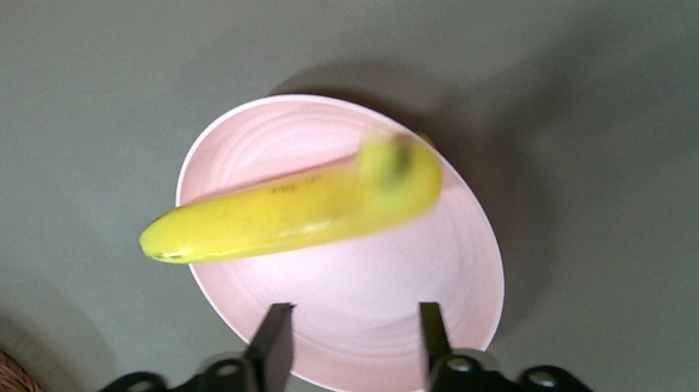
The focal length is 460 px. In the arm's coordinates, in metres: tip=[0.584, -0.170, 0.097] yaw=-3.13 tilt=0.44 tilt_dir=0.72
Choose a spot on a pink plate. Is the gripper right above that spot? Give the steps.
Pink plate: pixel (356, 290)
Spot straight below the gripper: (424, 199)
Error right in the image ≈ -0.040 m
Error up in the image ≈ -0.068 m
Image right, in the arm's axes = (cos(yaw), sin(yaw)) = (cos(-3.13), sin(-3.13)) = (-1.000, -0.012)
Image up, in the arm's axes = (-sin(yaw), cos(yaw)) = (0.012, -1.000)
Move = error right × image right + error up × image up = -0.040 × (-1.000, -0.012) + (-0.068) × (0.012, -1.000) = (0.039, 0.068) m
Goal = tip + move = (0.584, -0.170) + (0.039, 0.068) = (0.623, -0.102) m
Distance to move = √(0.039² + 0.068²) = 0.078 m
Lined up (within 0.02 m)? 0.078 ≥ 0.02, so no
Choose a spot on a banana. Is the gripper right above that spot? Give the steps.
Banana: pixel (370, 192)
Spot straight below the gripper: (424, 199)
Error right in the image ≈ -0.013 m
Error up in the image ≈ 0.025 m
Image right, in the arm's axes = (cos(yaw), sin(yaw)) = (cos(-3.13), sin(-3.13)) = (-1.000, -0.012)
Image up, in the arm's axes = (-sin(yaw), cos(yaw)) = (0.012, -1.000)
Move = error right × image right + error up × image up = -0.013 × (-1.000, -0.012) + 0.025 × (0.012, -1.000) = (0.013, -0.025) m
Goal = tip + move = (0.584, -0.170) + (0.013, -0.025) = (0.597, -0.195) m
Distance to move = √(0.013² + (-0.025)²) = 0.028 m
Lined up (within 0.02 m)? 0.028 ≥ 0.02, so no
